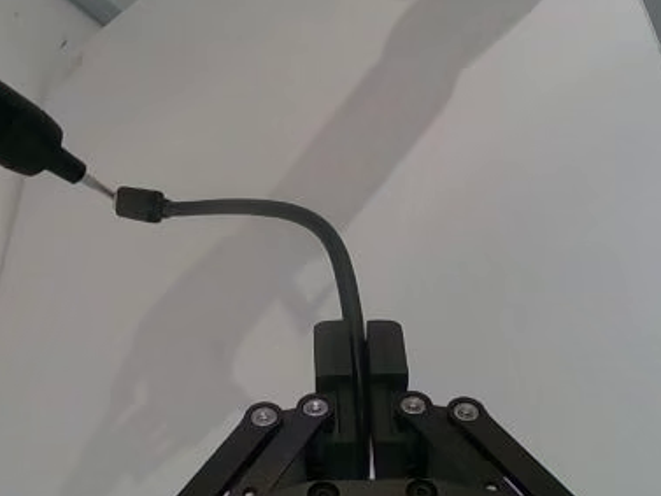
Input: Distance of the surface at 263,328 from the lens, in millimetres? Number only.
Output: 390
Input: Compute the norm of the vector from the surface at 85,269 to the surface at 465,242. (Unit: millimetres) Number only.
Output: 350
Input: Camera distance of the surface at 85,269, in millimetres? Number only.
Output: 561
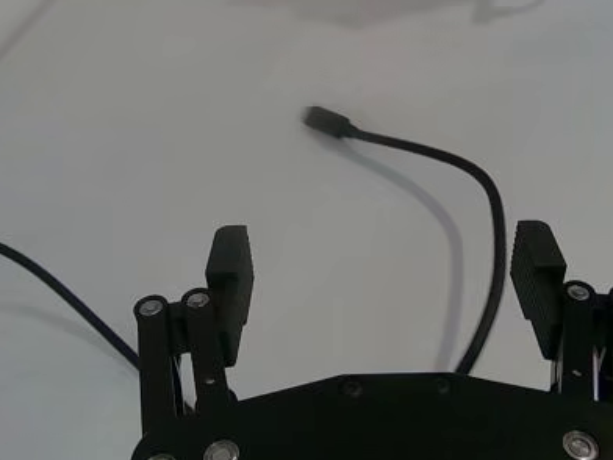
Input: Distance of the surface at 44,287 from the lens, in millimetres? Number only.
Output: 387
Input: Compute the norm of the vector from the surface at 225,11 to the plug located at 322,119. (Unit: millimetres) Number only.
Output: 168
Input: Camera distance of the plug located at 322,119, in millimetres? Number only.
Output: 386
